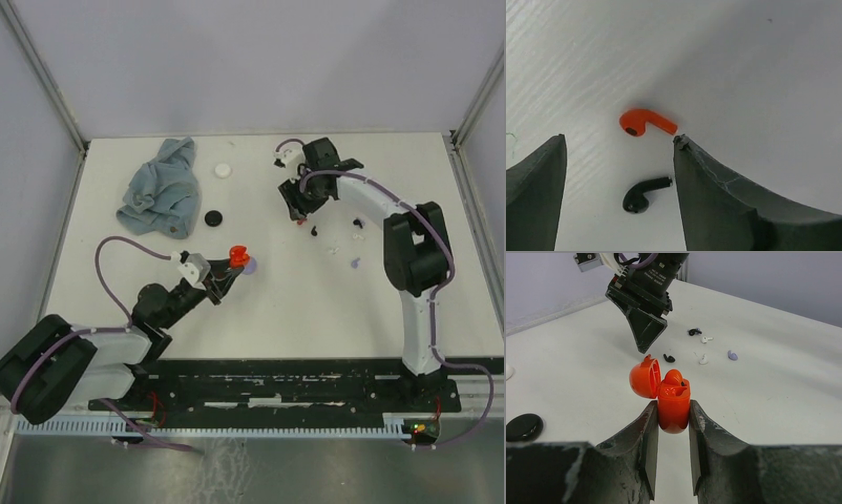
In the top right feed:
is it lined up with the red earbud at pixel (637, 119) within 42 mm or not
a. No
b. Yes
b
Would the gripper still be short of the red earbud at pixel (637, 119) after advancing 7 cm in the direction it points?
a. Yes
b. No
b
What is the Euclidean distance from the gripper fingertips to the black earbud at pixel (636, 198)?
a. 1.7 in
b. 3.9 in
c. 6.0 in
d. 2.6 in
d
